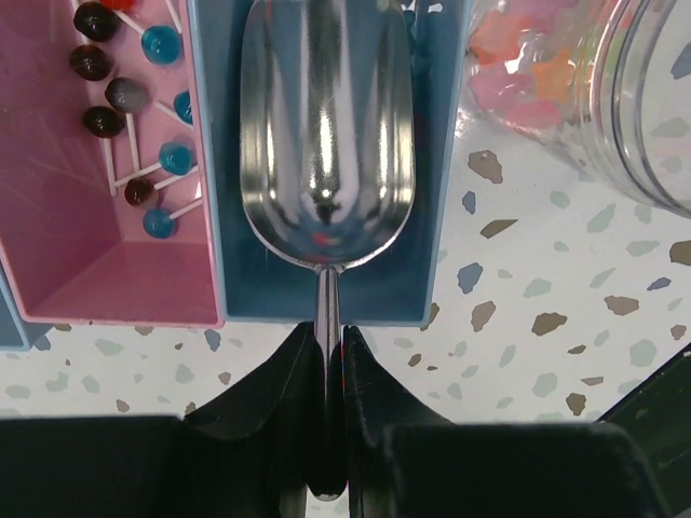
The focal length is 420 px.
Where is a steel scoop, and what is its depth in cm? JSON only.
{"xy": [327, 131], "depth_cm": 12.8}
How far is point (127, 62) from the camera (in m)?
0.175
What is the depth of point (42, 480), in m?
0.030
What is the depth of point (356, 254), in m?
0.135
